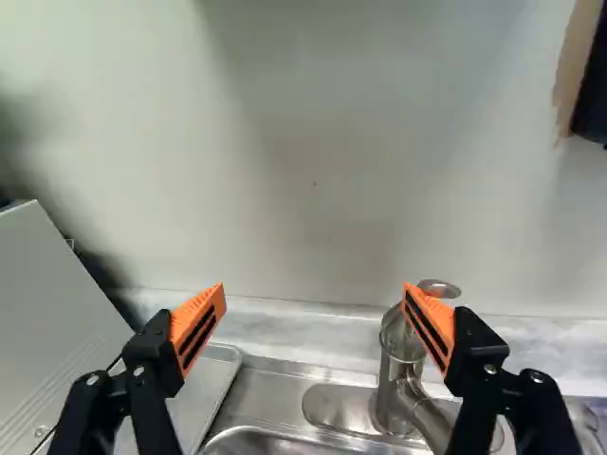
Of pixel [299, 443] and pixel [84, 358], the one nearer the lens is pixel [299, 443].
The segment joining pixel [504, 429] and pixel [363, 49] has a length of 47.2cm.
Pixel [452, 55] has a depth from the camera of 19.3cm.
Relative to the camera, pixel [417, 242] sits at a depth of 28.8cm.
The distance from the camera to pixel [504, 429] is 28.1cm.
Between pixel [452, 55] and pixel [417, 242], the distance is 19.1cm.
